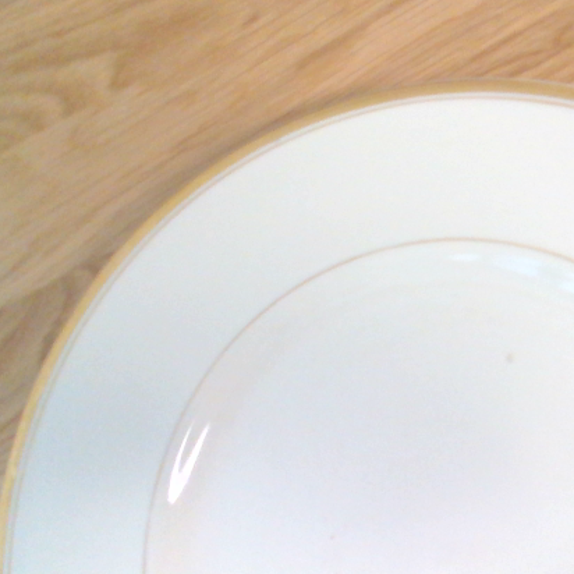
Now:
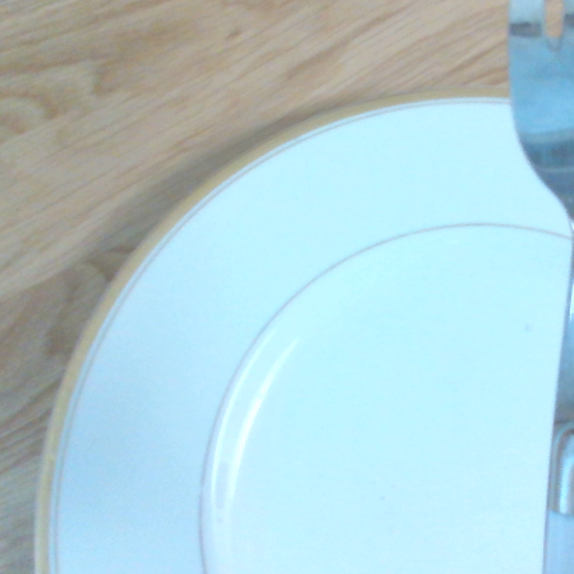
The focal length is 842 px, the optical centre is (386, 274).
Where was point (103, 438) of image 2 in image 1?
[60, 458]
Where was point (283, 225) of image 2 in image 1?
[258, 238]
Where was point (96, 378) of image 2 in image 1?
[59, 394]
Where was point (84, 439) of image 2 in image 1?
[42, 457]
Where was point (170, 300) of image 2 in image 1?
[137, 316]
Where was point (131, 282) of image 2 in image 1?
[101, 295]
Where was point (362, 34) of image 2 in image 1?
[385, 16]
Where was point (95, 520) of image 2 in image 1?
[44, 543]
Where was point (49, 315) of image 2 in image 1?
[48, 320]
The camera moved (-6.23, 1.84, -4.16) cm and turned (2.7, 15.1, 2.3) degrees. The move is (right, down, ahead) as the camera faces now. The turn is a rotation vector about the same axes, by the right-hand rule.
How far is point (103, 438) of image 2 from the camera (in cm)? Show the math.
Match in image 1: (60, 458)
Lens distortion: small
Corrected for the turn = (60, 458) rotated by (-2.7, -15.1, -2.3) degrees = (-228, 553)
Shift in x = -228 - 103 = -331 px
Pixels from centre = -228 - 386 = -614 px
Depth = (focal length * move right - pixels from centre * move ahead) / shift = (842 * (-6.23) - (-614) * (-4.16)) / (-331) = (-5245.66 - 2554.24) / (-331) = -7799.9 / (-331) = 23.6 cm
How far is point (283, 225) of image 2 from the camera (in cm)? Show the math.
Match in image 1: (258, 238)
Lens distortion: small
Corrected for the turn = (258, 238) rotated by (-2.7, -15.1, -2.3) degrees = (15, 287)
Shift in x = 15 - 283 = -268 px
Pixels from centre = 15 - 386 = -371 px
Depth = (focal length * move right - pixels from centre * move ahead) / shift = (842 * (-6.23) - (-371) * (-4.16)) / (-268) = (-5245.66 - 1543.36) / (-268) = -6789.02 / (-268) = 25.3 cm
